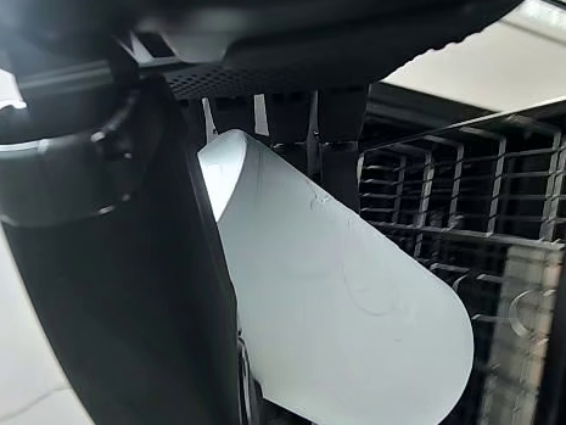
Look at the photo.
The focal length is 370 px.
I need to know which is nearer the camera, point (219, 337) or point (265, 196).
point (219, 337)

What's the straight distance from point (239, 85) over to point (124, 175)?
53 mm

am i right that point (251, 84) is further from camera than point (392, 128)
(Y/N)
N

